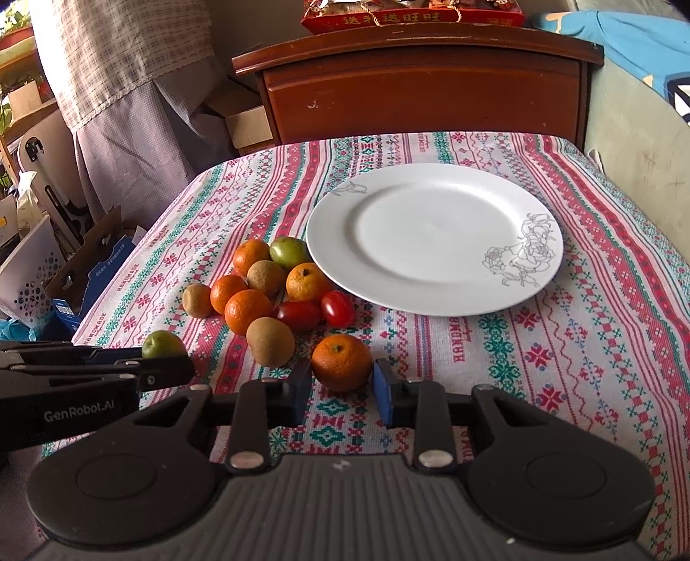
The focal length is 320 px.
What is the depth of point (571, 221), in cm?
23.3
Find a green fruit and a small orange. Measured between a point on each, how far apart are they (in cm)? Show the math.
Green fruit: pixel (288, 252), depth ≈ 23.4 cm
Small orange: pixel (341, 361), depth ≈ 15.6 cm
Difference in the image plane ≈ 7.4 cm
Depth difference = 23.4 - 15.6 = 7.8 cm
Distance = sqrt(difference in the image plane^2 + depth difference^2) = sqrt(7.4^2 + 7.8^2) = 10.8 cm
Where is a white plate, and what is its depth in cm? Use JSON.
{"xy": [418, 238], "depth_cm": 24.2}
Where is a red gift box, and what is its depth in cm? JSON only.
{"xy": [317, 24], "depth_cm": 44.9}
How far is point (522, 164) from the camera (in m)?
0.314
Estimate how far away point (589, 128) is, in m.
0.304
